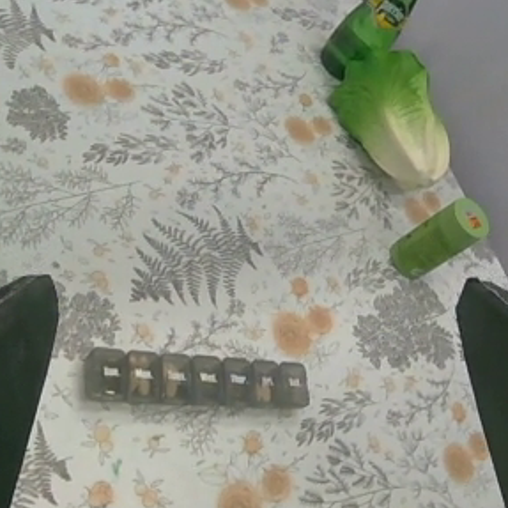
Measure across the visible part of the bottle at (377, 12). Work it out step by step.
Actual span: about 5.6 cm
Endpoints: (366, 0), (397, 34)
Span in pixels = sqrt((397 - 366)^2 + (34 - 0)^2) = 46 px
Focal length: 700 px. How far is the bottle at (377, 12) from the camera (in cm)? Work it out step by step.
Distance = focal length * actual span / span in pixels = 700 * 5.6 / 46 = 85.2 cm
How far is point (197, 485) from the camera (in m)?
0.55
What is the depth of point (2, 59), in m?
0.65
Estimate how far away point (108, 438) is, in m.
0.53
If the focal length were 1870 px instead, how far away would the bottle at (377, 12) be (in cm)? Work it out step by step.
Distance = focal length * actual span / span in pixels = 1870 * 5.6 / 46 = 227.7 cm
